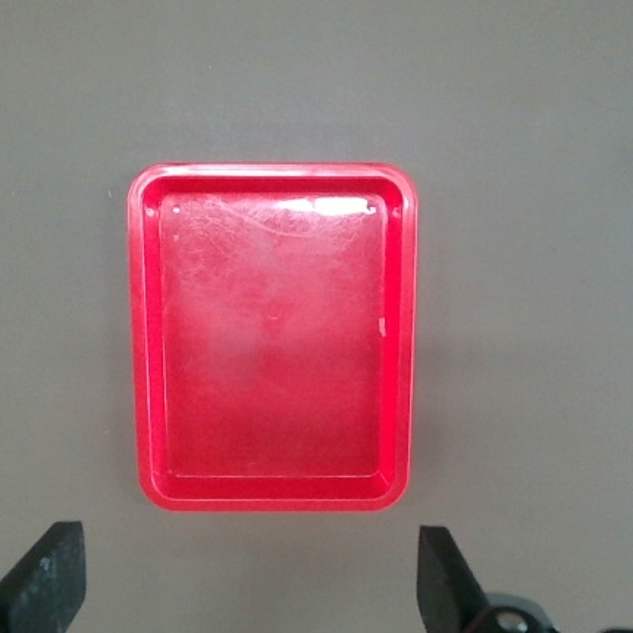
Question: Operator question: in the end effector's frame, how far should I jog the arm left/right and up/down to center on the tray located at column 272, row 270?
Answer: left 1 cm; up 7 cm

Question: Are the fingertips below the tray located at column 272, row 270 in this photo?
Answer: yes

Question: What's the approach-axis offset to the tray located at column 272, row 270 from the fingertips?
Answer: 40 cm

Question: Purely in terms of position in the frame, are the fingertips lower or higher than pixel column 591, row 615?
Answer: higher

